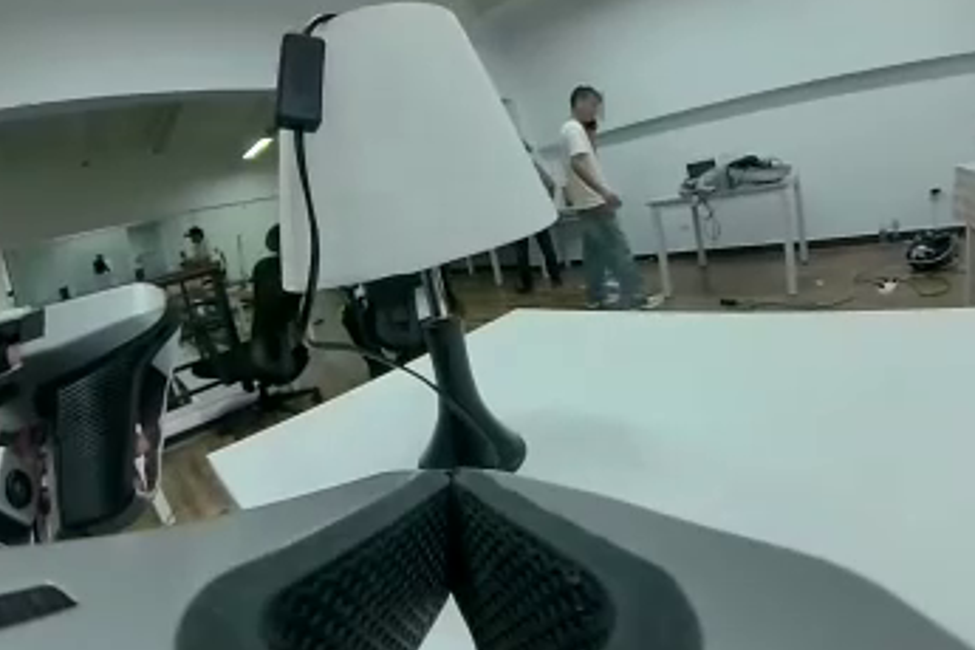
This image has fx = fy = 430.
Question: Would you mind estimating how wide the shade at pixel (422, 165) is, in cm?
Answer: 13.0 cm.

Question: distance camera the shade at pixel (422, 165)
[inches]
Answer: 9.5 in.

